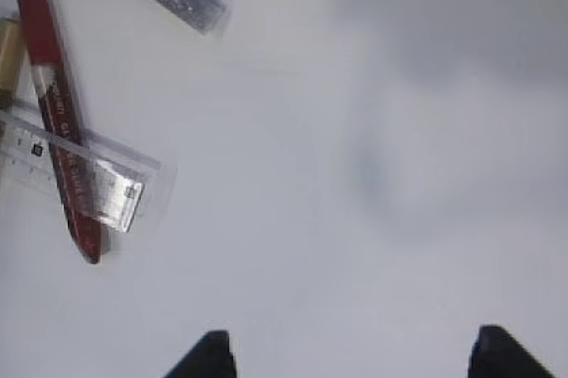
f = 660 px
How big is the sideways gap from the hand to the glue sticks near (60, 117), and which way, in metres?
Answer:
0.132 metres left to line up with the glue sticks near (60, 117).
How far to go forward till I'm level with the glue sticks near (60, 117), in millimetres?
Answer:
Around 210 millimetres to go.
